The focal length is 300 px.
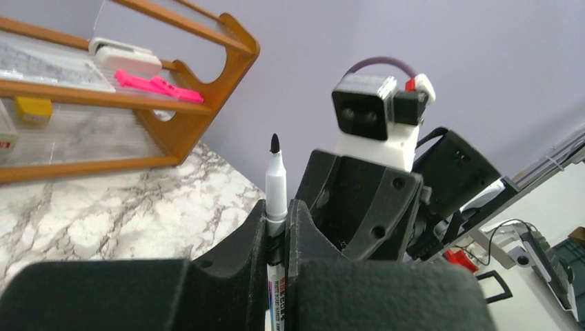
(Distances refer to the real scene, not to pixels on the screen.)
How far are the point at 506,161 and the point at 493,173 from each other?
21.94 inches

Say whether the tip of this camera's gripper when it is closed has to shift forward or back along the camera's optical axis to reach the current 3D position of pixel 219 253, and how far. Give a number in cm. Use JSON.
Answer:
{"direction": "back", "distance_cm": 6.8}

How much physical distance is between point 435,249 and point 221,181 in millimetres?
510

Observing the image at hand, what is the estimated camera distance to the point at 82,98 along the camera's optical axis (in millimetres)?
360

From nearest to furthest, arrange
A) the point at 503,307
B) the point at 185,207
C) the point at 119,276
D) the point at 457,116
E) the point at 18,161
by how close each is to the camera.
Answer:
the point at 119,276 → the point at 18,161 → the point at 185,207 → the point at 457,116 → the point at 503,307

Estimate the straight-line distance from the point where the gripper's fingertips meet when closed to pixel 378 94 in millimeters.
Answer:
96

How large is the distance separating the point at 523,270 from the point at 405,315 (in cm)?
288.5

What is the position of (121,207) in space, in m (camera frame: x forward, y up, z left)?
(0.473, -0.062, 0.278)

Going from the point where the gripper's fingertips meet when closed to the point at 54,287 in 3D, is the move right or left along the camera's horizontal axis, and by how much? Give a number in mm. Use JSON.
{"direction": "left", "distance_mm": 18}

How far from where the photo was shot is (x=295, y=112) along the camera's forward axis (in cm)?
74.1

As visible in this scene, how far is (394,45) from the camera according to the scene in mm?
643

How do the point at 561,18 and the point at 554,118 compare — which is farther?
the point at 554,118

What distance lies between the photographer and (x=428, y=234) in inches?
11.58

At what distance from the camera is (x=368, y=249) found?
0.557 feet

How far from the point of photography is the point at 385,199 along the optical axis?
18.0cm

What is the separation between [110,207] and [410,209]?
455mm

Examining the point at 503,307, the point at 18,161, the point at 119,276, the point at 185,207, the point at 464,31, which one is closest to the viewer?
the point at 119,276

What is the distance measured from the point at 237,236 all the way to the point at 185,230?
47.6 centimetres

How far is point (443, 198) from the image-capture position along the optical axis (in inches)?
9.95

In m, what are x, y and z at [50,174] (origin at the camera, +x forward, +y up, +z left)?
(0.415, -0.008, 0.343)

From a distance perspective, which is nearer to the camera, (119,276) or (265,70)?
(119,276)

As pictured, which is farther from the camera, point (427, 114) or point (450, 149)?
point (427, 114)

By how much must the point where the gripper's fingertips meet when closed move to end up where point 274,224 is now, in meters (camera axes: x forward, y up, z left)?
(-0.033, -0.003, 0.001)

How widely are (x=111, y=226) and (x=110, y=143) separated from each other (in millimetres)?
190

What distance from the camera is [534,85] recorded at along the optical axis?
2.028ft

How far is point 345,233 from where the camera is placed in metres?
0.20

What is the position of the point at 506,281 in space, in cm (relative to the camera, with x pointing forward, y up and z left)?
(226.1, -85.4, -161.5)
